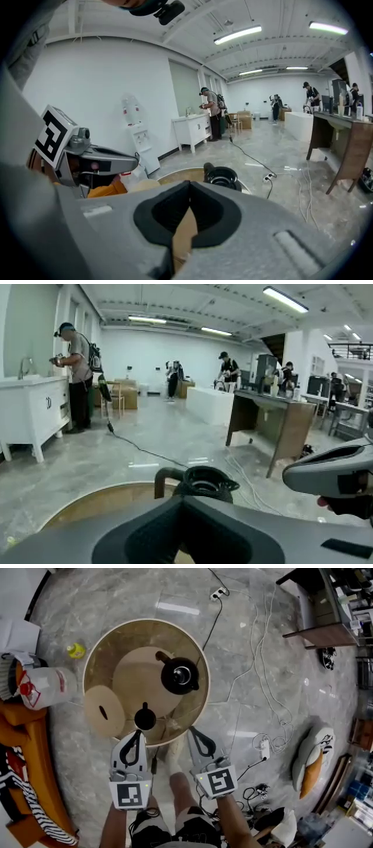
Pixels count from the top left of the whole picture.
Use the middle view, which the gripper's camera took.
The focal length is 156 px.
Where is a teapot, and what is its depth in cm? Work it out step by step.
Location: (199, 479)
Endpoints: (154, 480), (238, 485)
Apparent span = √((238 − 154)² + (485 − 480)²) = 84 px
Physical span ≈ 18.1 cm
Distance from the camera = focal length × physical span / apparent span = 156 × 18.1 / 84 = 33.6 cm
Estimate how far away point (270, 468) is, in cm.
137.6
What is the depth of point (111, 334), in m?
4.866
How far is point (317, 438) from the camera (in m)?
2.650
